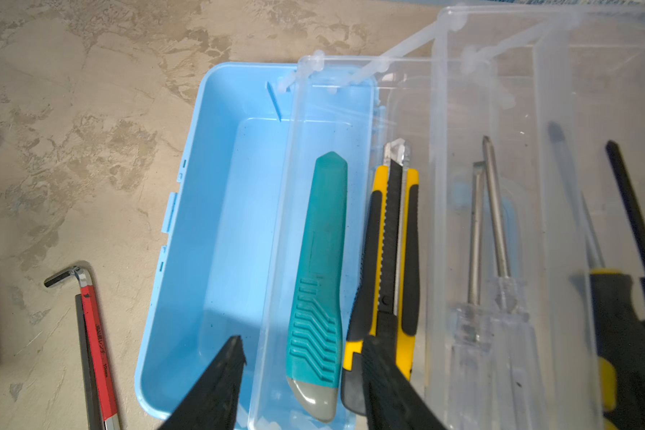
Which sideways move, left or right, lines the gripper up with the red hex key @ (97, 338)? Format: JSON
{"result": "left"}
Given the fingertips' 10 centimetres straight-line range, does the case @ (203, 225) lie in range? Format: JSON
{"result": false}
Moving the case @ (203, 225) toward the red hex key @ (97, 338): up or down, as seen in the picture? Format: JSON
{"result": "down"}
